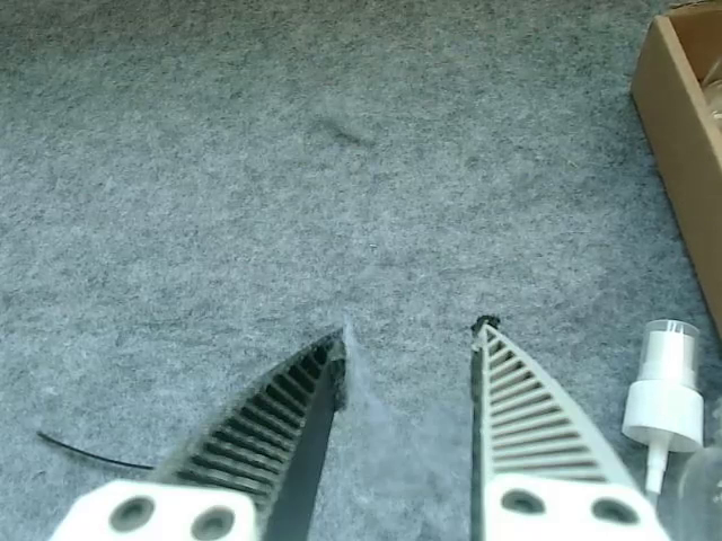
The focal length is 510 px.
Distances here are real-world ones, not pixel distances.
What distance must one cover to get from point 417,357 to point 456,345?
0.052ft

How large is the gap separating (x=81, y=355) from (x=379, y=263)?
137mm

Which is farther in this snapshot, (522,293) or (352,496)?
(522,293)

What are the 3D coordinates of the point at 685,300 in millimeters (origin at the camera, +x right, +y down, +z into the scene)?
(125, 12, 196)

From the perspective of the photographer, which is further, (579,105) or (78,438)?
(579,105)

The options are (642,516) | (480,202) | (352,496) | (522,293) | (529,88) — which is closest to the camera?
(642,516)

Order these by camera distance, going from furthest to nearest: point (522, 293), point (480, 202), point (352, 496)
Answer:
point (480, 202) → point (522, 293) → point (352, 496)

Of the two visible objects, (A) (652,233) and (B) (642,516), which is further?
(A) (652,233)

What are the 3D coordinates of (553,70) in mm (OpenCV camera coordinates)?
(97, -100, 257)

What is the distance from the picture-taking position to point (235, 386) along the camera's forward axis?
0.208 meters

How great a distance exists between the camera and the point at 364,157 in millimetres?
250

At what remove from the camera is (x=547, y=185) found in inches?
8.97

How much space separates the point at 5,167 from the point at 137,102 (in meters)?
0.081

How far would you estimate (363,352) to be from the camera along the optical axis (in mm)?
206

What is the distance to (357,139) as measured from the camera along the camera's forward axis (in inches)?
10.07

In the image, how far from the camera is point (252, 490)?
0.272 ft

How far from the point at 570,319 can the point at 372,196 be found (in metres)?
0.101

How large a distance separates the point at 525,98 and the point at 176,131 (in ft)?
0.599

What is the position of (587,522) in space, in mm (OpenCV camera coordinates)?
(31, 34, 69)

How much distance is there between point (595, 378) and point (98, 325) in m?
0.209

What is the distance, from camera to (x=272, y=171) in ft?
0.836

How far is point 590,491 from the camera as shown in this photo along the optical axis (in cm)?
7.4

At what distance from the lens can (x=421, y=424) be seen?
190 mm
